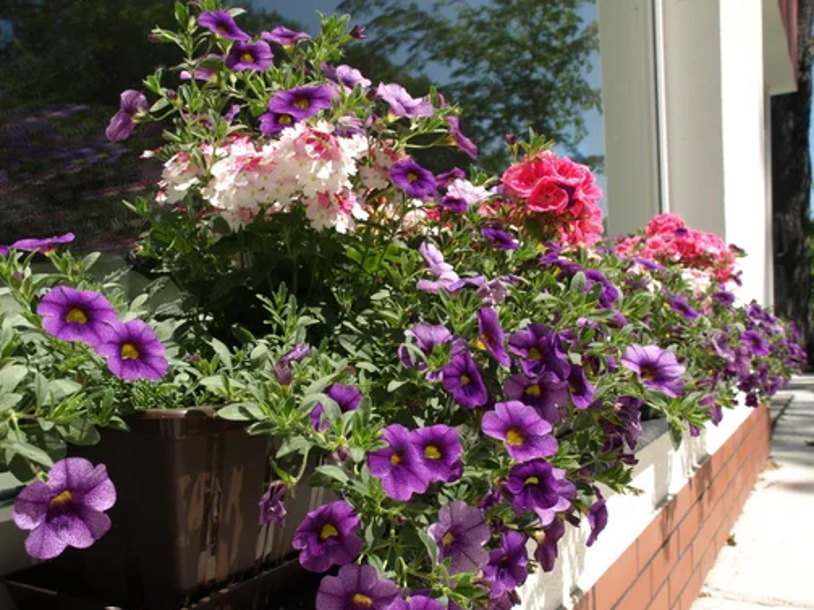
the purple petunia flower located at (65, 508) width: 3.9 cm
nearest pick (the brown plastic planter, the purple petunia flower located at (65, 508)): the purple petunia flower
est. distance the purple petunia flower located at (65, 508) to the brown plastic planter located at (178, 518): 12.2 cm
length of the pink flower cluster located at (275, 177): 12.7 cm
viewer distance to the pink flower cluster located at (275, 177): 77.8 cm
